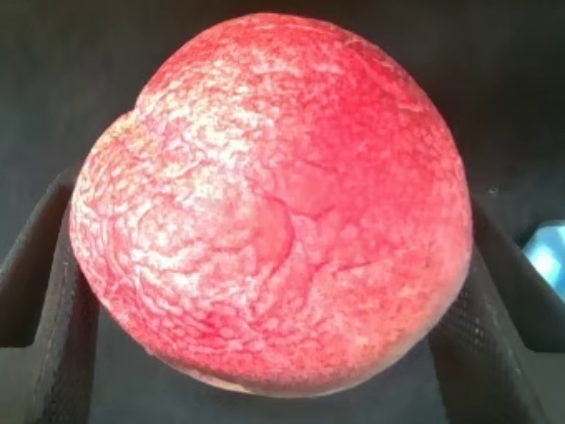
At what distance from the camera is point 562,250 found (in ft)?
0.464

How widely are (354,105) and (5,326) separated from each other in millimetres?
66

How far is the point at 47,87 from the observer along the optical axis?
0.115m

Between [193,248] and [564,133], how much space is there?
99 millimetres

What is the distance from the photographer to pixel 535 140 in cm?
13.2

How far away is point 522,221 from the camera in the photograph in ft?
0.464

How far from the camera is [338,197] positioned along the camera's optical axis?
0.075 m

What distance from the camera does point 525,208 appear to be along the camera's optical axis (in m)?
0.140

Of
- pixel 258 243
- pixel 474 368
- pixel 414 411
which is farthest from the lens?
pixel 414 411

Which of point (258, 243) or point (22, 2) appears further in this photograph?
point (22, 2)

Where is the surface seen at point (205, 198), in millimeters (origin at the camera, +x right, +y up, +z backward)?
(-11, 2, -75)

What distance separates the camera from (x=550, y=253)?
0.463ft

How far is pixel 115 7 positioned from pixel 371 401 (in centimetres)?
12.7

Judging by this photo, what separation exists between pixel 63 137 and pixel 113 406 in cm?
8.3

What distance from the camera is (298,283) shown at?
7.5 centimetres

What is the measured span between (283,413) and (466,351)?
0.252 ft

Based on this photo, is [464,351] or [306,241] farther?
[464,351]

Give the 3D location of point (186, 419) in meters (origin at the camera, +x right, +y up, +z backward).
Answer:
(-0.029, -0.062, -0.160)

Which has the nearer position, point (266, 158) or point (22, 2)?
point (266, 158)

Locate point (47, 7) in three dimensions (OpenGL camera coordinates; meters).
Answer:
(-0.050, 0.043, -0.108)

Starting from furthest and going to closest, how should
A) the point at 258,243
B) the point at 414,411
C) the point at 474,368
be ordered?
the point at 414,411, the point at 474,368, the point at 258,243

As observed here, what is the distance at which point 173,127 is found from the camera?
7.9 centimetres
